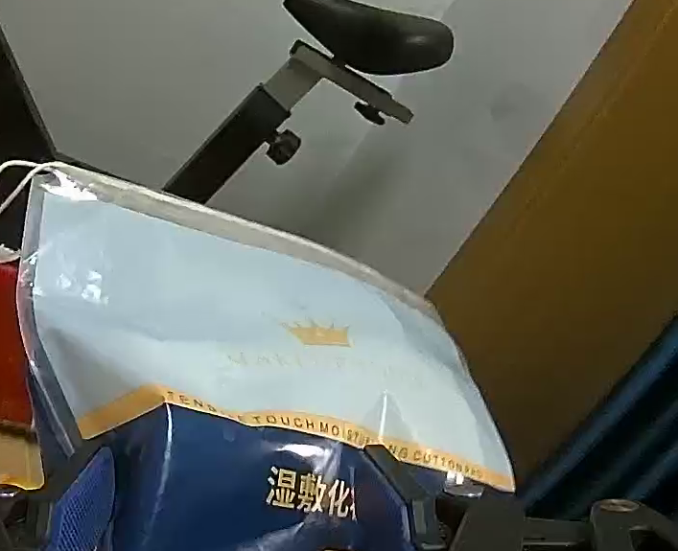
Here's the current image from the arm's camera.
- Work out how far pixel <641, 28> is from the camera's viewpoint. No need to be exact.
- It's 720 mm away.
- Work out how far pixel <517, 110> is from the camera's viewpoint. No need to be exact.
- It's 951 mm away.
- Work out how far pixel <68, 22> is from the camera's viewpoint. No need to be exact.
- It's 1147 mm away.
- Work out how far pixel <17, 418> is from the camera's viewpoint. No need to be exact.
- It's 409 mm away.
